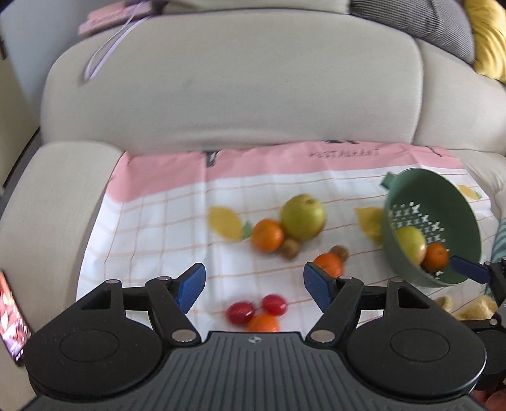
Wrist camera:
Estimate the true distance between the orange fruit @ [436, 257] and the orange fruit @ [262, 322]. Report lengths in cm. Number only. 28.1
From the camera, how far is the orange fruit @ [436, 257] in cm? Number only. 28.0
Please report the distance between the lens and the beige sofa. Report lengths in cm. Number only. 39.6
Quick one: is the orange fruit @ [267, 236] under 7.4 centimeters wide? yes
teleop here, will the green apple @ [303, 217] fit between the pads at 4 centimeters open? no
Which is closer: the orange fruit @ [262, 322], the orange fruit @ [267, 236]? orange fruit @ [262, 322]
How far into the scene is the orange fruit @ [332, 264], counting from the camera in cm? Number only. 27.6
